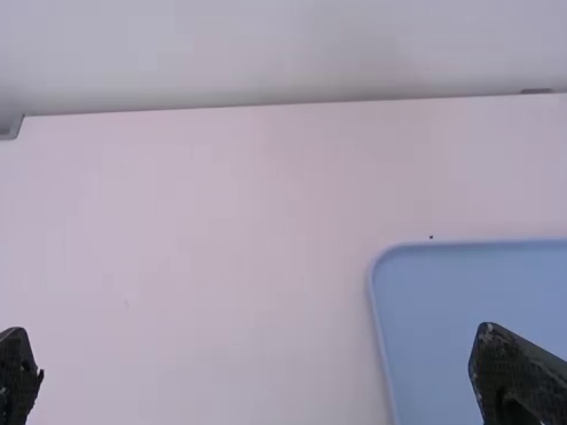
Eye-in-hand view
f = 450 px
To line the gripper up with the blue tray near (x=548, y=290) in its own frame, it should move 22.4 cm to the right and 14.6 cm down.
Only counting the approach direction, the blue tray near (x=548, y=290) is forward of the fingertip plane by 20.0 cm.
